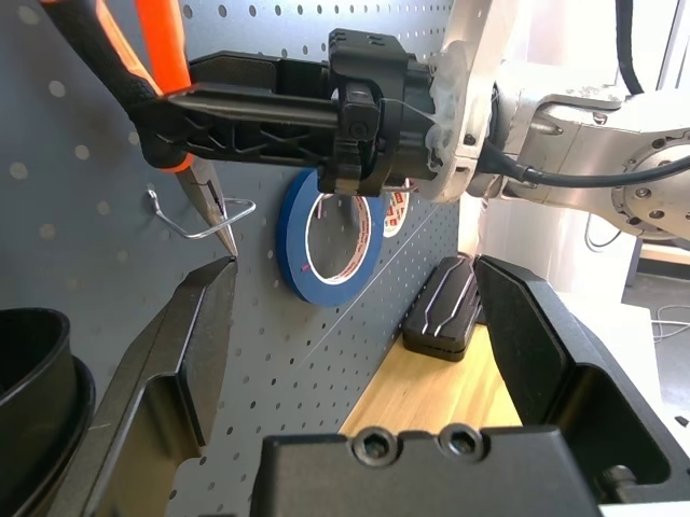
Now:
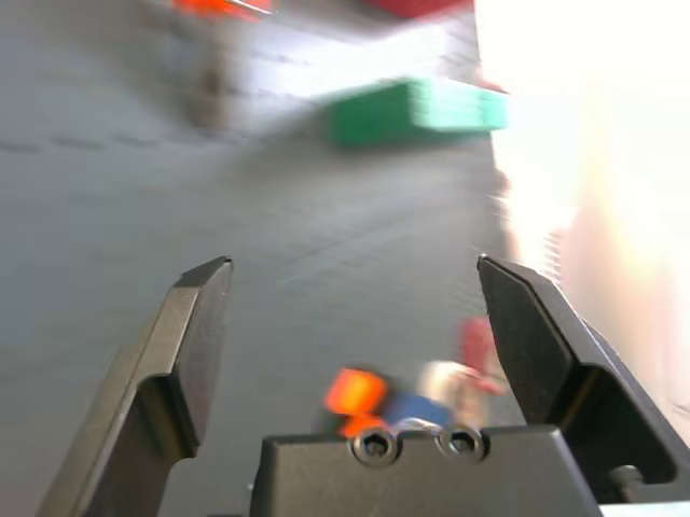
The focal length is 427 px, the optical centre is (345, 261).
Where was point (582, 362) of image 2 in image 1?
on the gripper
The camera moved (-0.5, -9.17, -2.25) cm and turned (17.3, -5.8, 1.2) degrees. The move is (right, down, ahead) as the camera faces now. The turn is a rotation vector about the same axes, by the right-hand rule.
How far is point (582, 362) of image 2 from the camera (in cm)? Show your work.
In image 1: it moves with the camera, so can't triangulate
Depth ~ 7.9 cm
